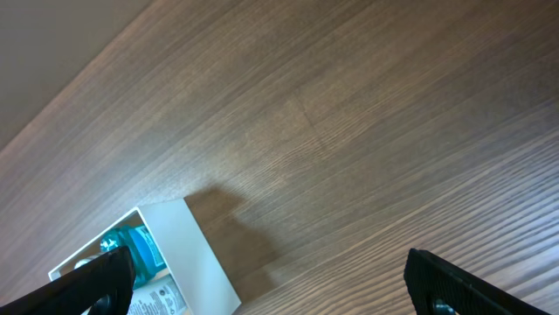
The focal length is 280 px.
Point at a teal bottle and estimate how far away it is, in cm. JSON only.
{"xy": [128, 236], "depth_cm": 34.7}
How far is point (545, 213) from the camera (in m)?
0.327
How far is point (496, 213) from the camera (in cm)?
34.0
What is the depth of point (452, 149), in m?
0.354
